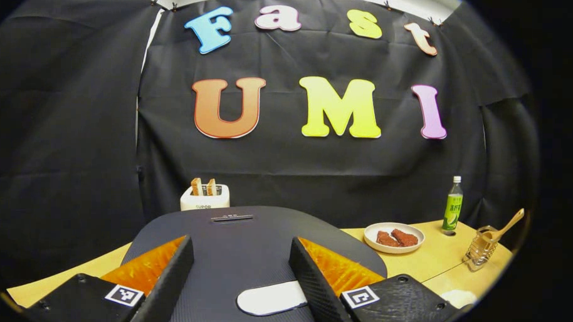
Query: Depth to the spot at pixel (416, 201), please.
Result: 77.5 cm
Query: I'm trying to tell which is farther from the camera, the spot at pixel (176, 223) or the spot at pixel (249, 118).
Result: the spot at pixel (249, 118)
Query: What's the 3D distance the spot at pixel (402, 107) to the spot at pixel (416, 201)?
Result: 47.5 cm
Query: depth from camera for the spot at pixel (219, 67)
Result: 71.5 cm
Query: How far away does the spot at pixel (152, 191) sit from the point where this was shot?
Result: 72.5 cm
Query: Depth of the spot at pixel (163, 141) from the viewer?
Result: 69.6 cm
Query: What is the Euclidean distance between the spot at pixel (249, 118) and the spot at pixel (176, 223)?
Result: 59.3 cm
